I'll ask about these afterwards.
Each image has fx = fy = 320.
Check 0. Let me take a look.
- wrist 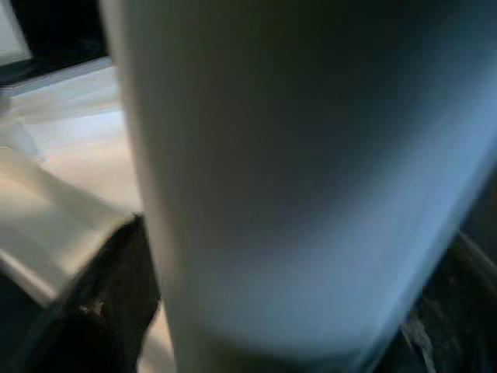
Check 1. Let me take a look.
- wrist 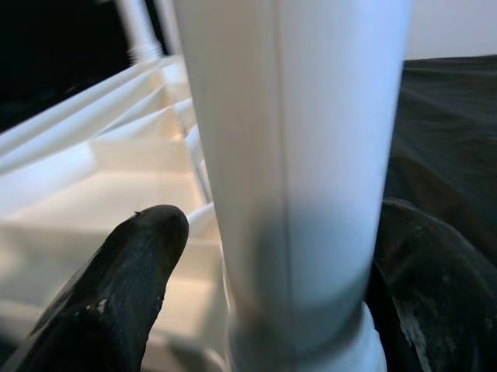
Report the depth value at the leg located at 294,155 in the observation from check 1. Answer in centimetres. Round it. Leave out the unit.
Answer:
5
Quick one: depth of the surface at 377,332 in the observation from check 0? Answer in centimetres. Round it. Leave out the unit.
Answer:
6
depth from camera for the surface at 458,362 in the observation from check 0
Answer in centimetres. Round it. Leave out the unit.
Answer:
6
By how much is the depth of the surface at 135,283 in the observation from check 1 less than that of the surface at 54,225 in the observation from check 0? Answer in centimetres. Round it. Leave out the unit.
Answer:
13
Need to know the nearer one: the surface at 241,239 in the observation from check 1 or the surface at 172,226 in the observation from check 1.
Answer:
surface at 241,239 in the observation from check 1
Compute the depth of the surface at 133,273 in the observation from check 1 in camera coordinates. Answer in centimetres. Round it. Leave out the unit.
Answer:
7
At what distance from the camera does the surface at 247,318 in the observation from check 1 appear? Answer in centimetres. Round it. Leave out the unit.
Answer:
7
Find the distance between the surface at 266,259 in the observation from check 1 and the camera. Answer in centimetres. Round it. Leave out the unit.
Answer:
6
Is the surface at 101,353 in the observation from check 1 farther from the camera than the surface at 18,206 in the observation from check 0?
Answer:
no
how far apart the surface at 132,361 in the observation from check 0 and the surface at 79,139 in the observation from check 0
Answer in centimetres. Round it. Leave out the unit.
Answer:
25
